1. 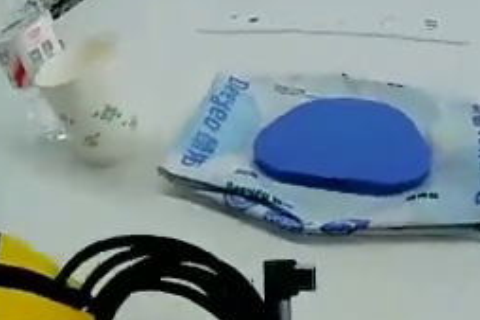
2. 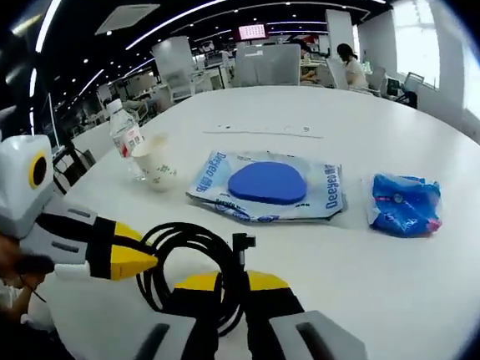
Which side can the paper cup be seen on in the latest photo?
left
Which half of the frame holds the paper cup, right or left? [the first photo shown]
left
